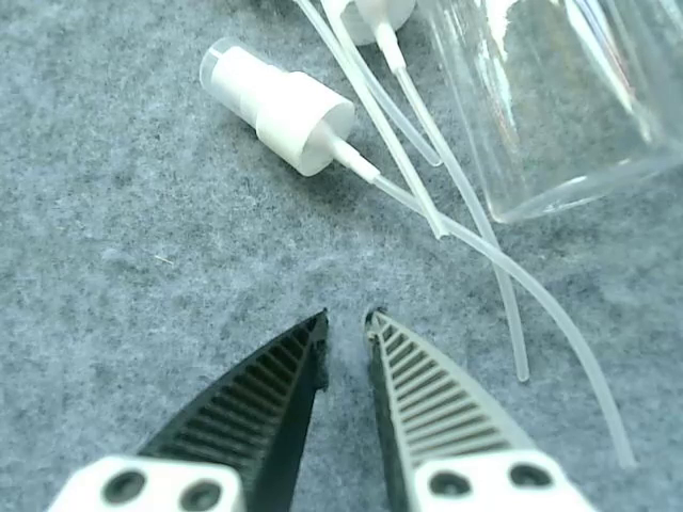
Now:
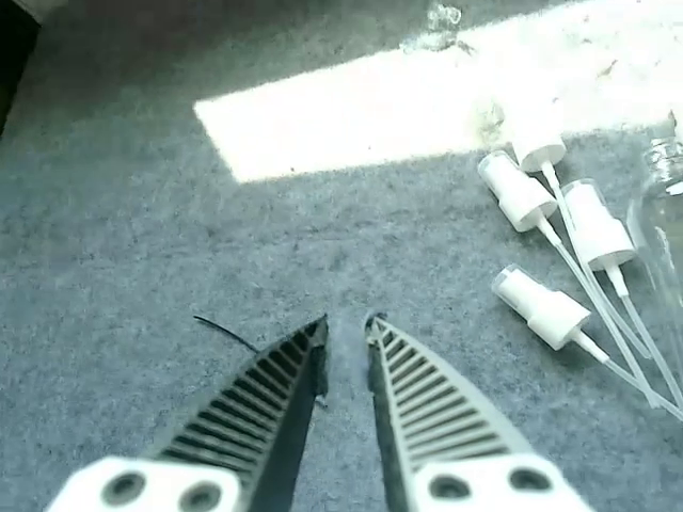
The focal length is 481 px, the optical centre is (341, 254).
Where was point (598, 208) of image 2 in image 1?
out of view
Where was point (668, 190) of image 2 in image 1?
out of view
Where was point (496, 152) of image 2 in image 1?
out of view
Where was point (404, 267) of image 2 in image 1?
[83, 77]
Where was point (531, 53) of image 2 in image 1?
out of view
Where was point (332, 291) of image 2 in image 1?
out of view
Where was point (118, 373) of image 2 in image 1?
out of view
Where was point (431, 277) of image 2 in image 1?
[125, 89]
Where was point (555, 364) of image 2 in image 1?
[314, 202]
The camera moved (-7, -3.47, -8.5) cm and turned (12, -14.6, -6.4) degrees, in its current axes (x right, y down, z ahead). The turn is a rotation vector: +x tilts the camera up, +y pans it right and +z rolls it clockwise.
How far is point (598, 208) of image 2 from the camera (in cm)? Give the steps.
Same point in image 1: out of view, so can't triangulate
Estimated depth ≈ 21.5 cm
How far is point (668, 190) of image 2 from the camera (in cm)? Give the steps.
Same point in image 1: out of view, so can't triangulate
Estimated depth ≈ 22.1 cm
